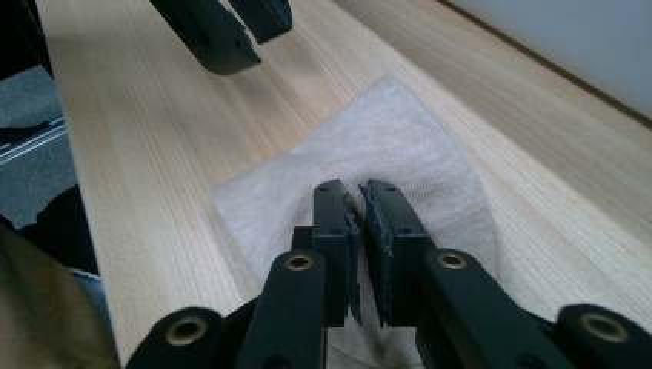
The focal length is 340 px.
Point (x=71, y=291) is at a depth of 19.2 cm.
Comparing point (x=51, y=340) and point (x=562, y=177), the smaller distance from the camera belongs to point (x=562, y=177).
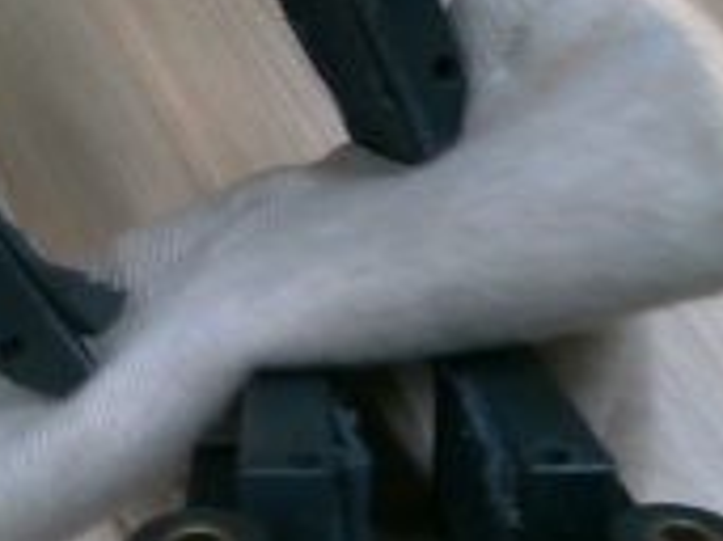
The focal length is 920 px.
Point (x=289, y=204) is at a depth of 9.3 cm.
